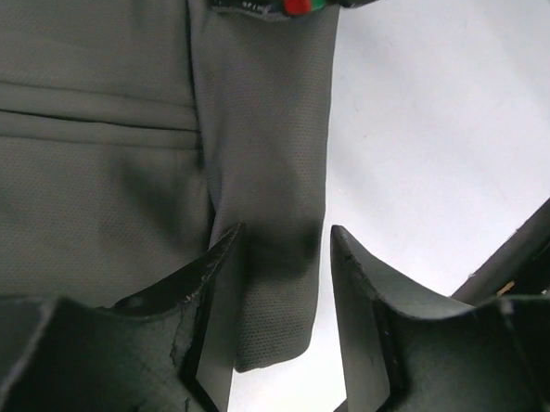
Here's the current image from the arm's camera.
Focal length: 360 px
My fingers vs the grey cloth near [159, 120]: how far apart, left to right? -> 5.4cm left
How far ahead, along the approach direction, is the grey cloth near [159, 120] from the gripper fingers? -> 4.1cm
